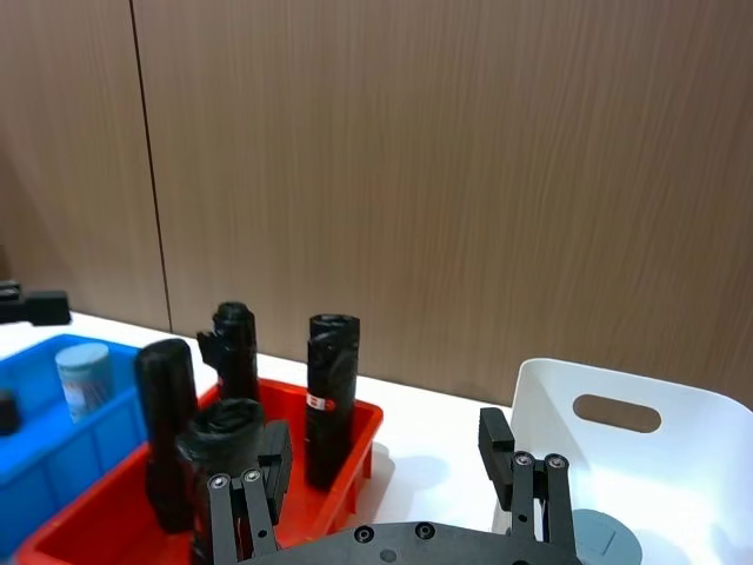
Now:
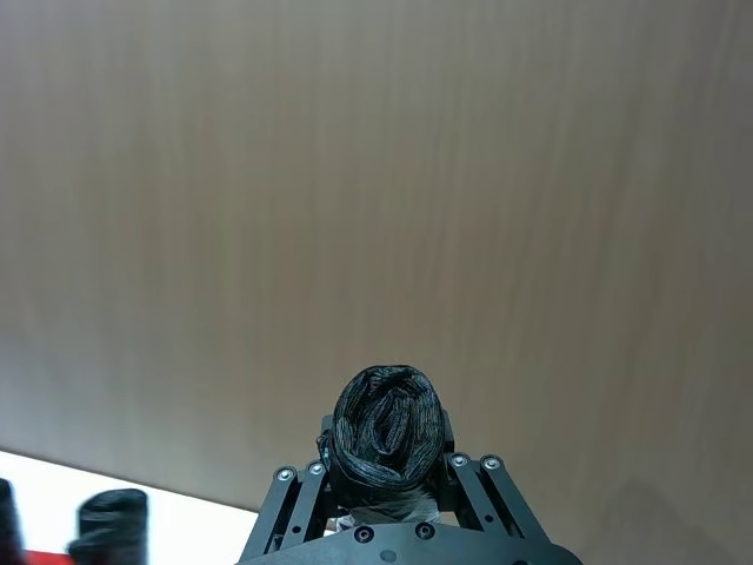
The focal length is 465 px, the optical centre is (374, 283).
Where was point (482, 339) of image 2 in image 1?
[617, 209]
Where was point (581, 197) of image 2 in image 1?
[721, 69]
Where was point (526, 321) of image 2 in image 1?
[659, 190]
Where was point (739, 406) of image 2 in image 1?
out of view
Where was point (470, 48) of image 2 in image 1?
out of view
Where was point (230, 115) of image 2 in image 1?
[401, 22]
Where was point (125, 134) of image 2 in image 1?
[307, 47]
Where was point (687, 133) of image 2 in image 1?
out of view
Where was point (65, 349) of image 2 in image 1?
[240, 241]
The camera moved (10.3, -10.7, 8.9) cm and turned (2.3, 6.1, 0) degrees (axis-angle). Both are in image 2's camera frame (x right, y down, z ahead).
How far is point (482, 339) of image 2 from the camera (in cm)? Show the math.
In image 1: (617, 209)
Lens distortion: small
Without the rotation = (617, 209) rotated by (-2.3, -6.1, 0) degrees = (556, 231)
Parallax in y = 231 − 339 = -108 px
Pixels from centre = 231 − 283 = -52 px
Depth = (focal length × move down − pixels from centre × move ahead) / parallax = (465 × (-10.7) − (-52) × 8.9) / (-108) = (-4975.5 − (-462.8)) / (-108) = -4512.7 / (-108) = 41.8 cm
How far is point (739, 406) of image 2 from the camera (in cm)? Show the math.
In image 1: out of view, so can't triangulate
Depth ≈ 37.7 cm
